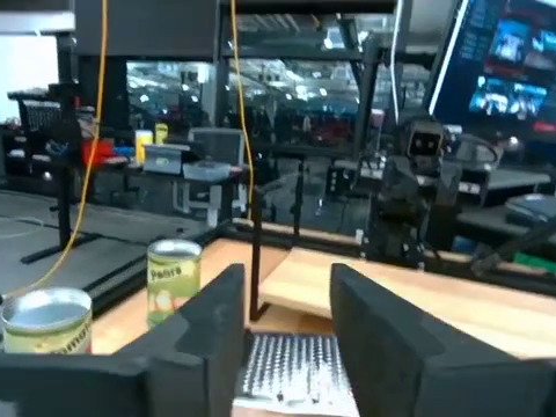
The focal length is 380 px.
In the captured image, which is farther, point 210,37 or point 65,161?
point 210,37

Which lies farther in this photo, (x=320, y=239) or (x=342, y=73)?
(x=342, y=73)

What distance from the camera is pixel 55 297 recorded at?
307 millimetres

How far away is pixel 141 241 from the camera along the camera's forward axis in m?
3.20

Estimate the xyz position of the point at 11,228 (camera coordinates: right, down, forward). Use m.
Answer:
(-2.392, 0.181, 3.171)

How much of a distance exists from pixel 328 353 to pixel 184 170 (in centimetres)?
202.8

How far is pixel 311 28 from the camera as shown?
3.59 meters

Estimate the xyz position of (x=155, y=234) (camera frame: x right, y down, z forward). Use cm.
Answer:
(-112.7, 23.9, 337.8)

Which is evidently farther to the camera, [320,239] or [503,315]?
[320,239]

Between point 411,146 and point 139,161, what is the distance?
2.11 meters

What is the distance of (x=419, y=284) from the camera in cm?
57.0

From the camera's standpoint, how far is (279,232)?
2.858 ft

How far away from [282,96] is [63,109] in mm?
2128

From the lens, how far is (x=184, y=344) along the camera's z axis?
0.197 ft

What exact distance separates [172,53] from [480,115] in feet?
11.78

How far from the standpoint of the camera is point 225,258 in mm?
714

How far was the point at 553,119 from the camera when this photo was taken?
1159 mm

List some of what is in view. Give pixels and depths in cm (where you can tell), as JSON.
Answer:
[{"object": "grater", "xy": [291, 371], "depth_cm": 31.4}, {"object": "shelf", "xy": [422, 304]}]
